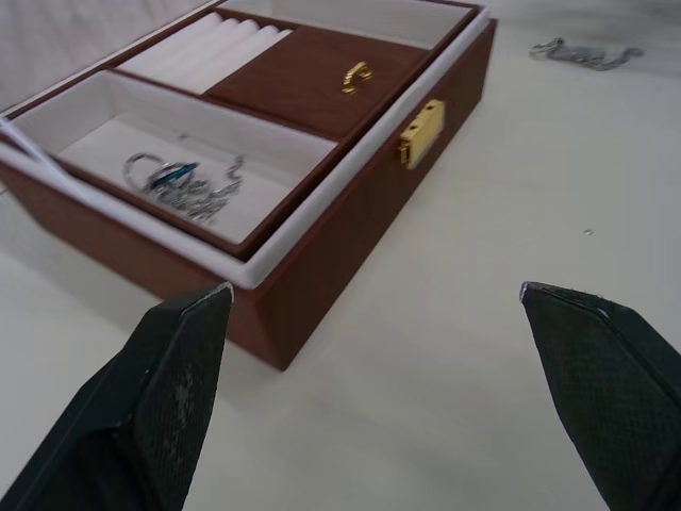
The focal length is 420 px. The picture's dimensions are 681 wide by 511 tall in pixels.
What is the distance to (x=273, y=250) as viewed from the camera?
0.133 metres

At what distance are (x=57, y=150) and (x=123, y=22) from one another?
90mm

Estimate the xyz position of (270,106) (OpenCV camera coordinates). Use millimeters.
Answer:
(-30, -63, 180)

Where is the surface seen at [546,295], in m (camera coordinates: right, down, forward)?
(0.043, 0.009, 0.088)

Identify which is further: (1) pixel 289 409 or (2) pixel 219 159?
(2) pixel 219 159

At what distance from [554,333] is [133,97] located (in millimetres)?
223

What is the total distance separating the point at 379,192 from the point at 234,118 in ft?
0.232

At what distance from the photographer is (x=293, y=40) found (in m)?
0.221

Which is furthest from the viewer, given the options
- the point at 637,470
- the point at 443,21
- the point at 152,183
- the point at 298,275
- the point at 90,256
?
the point at 443,21

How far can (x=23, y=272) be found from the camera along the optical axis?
0.685 feet

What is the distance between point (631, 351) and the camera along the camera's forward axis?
0.064m

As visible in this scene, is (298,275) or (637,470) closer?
(637,470)

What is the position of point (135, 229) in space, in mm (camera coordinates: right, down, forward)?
(-72, -9, 147)

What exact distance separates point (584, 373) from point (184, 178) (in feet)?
0.546

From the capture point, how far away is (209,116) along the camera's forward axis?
0.192 m

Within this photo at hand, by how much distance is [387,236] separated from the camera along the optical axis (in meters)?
0.207

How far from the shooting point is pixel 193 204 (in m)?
0.176

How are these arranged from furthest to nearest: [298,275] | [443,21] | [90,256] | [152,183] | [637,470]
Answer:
[443,21]
[90,256]
[152,183]
[298,275]
[637,470]

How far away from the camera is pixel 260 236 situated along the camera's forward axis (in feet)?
0.441

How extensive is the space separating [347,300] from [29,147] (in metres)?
0.150

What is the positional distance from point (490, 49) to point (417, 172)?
10.1 cm

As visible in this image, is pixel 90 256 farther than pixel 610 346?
Yes

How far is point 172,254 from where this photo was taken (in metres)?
0.140
